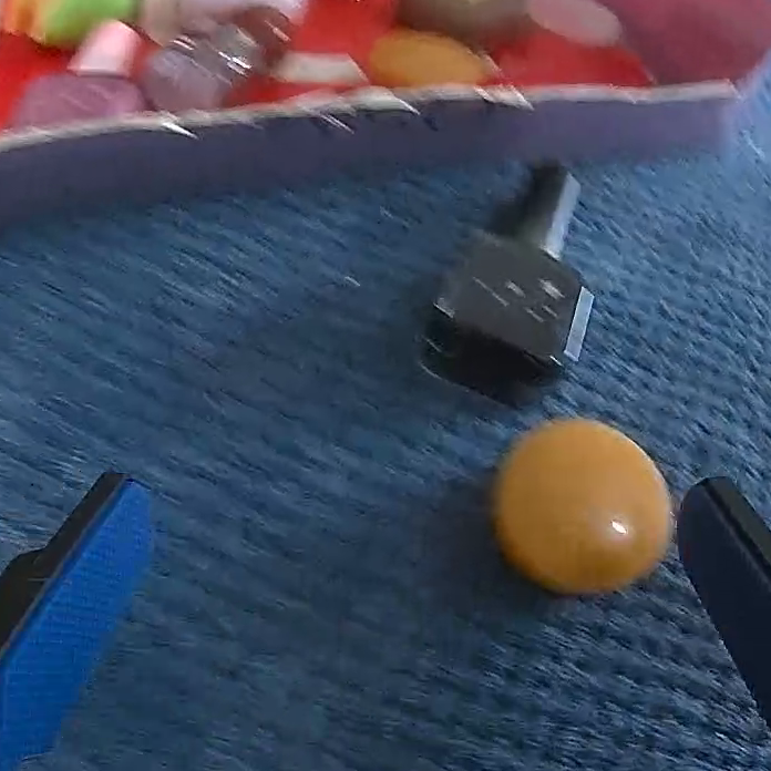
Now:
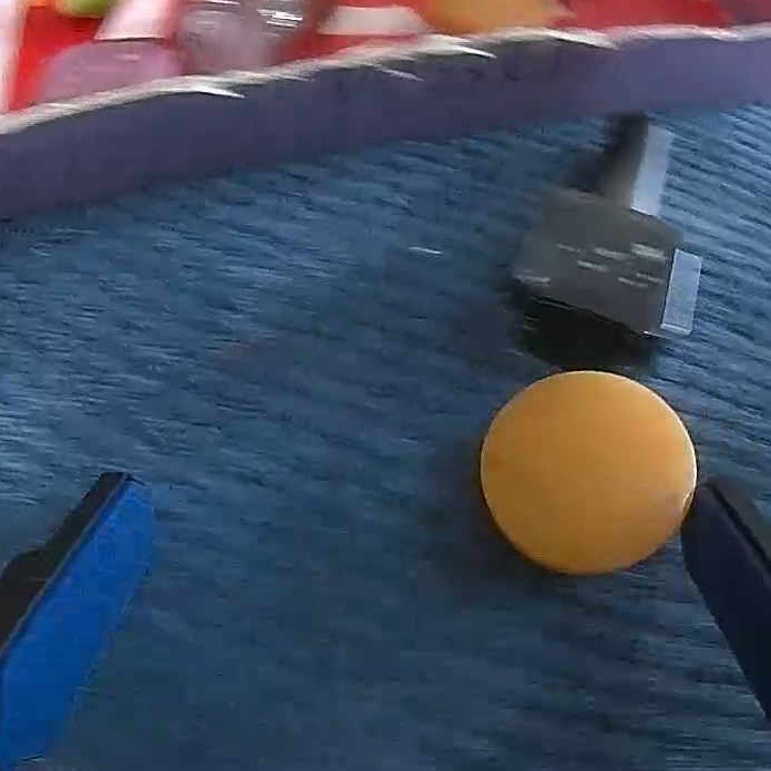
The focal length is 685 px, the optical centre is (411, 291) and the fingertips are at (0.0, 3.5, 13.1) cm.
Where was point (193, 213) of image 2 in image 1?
[144, 235]
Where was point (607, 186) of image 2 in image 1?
[522, 230]
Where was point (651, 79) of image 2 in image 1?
[570, 135]
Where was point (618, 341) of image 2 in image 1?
[522, 367]
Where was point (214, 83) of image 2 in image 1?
[173, 121]
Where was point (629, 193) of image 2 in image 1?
[543, 237]
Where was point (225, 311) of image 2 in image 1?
[175, 326]
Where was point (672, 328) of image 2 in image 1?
[572, 357]
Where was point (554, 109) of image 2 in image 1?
[479, 158]
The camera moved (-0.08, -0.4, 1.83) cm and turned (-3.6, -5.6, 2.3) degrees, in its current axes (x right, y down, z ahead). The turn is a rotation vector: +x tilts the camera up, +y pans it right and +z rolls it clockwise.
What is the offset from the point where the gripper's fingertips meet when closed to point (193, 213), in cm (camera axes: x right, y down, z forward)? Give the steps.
Same point in image 1: (144, 235)
Lens distortion: too large to triangulate
Depth ≈ 15.6 cm
Right of the camera ≈ -5.2 cm
Down from the camera ≈ -1.9 cm
From the fingertips = (right, down, depth) - fingertips = (-5.2, -1.9, 15.6) - (0.0, 3.5, 13.1) = (-5.2, -5.4, 2.5) cm
Would closing now pinch that exact spot? no
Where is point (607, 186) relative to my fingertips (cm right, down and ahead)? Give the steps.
Same point in image 1: (522, 230)
Lens distortion: too large to triangulate
Depth ≈ 15.5 cm
Right of the camera ≈ 4.6 cm
Down from the camera ≈ -2.5 cm
From the fingertips = (right, down, depth) - fingertips = (4.6, -2.5, 15.5) - (0.0, 3.5, 13.1) = (4.6, -6.0, 2.4) cm
Would closing now pinch that exact spot? no
